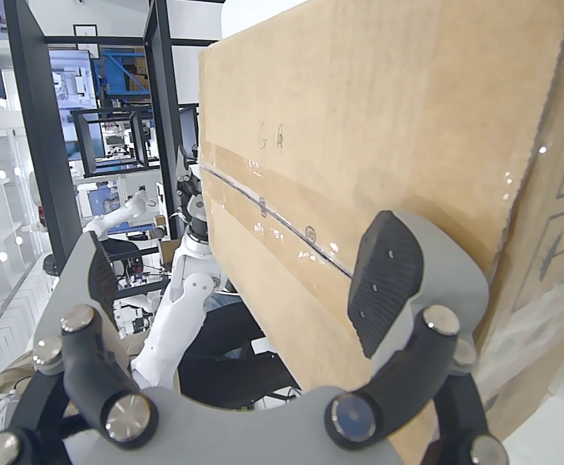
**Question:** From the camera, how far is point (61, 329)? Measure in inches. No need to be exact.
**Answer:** 3 in.

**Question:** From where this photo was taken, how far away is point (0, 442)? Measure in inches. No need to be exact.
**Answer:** 2 in.

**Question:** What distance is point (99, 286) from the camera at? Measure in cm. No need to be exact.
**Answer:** 9 cm.

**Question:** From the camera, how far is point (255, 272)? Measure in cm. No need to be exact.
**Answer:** 25 cm.

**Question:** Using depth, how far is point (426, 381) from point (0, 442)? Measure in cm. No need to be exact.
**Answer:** 9 cm.

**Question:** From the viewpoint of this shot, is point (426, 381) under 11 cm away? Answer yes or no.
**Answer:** Yes.

